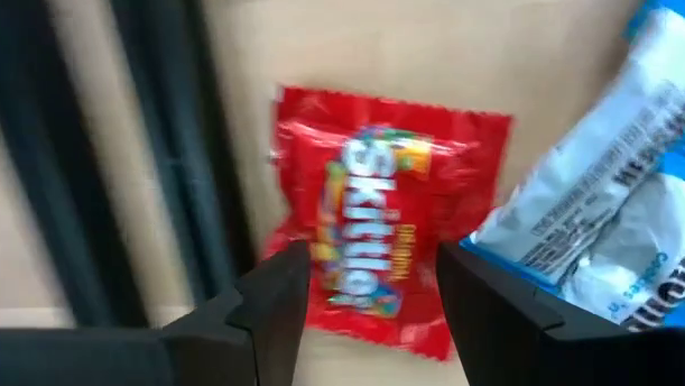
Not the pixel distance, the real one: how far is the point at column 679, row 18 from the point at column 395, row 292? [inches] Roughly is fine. I'd say 4 inches.
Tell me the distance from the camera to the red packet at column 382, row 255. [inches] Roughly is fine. Roughly 4 inches from the viewpoint.
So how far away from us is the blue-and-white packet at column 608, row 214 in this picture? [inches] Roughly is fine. Roughly 4 inches from the viewpoint.
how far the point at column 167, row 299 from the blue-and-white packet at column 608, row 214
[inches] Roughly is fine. The distance is about 6 inches.
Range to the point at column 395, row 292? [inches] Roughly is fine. 5 inches.
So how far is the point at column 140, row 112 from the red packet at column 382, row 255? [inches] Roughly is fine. About 4 inches.
